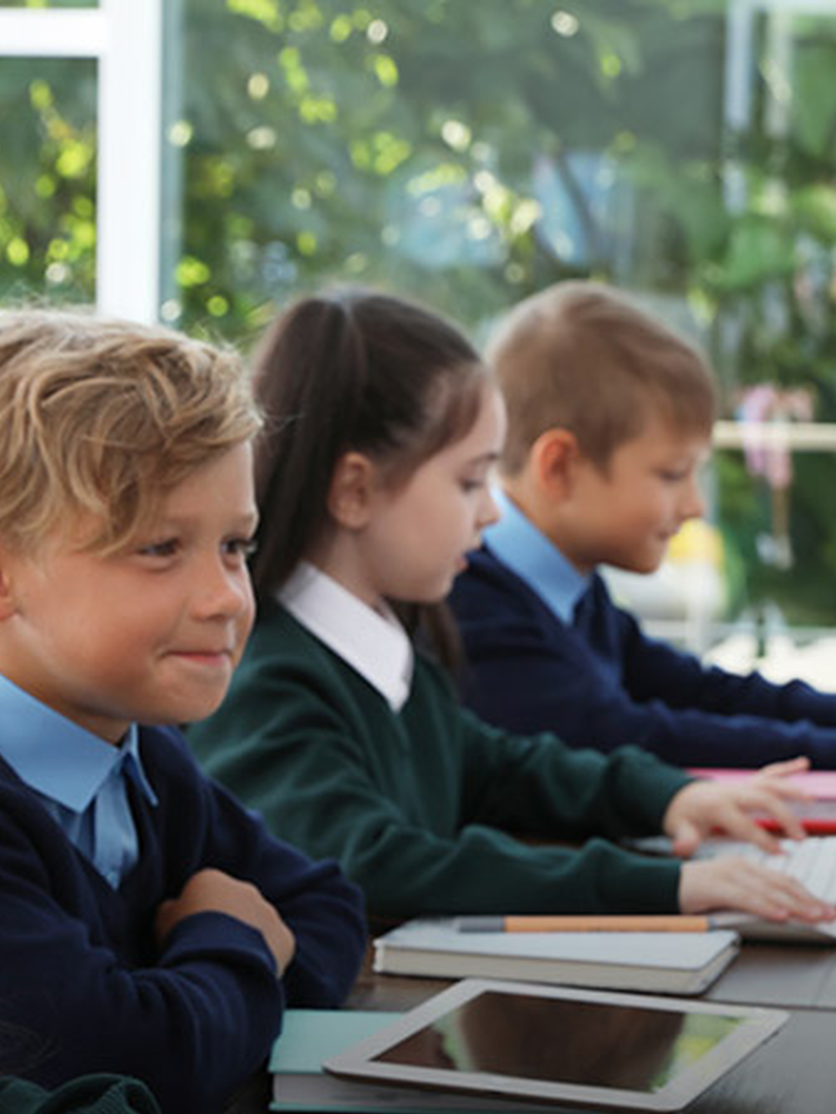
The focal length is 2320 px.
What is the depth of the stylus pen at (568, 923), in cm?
170.0
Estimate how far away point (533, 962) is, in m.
1.611
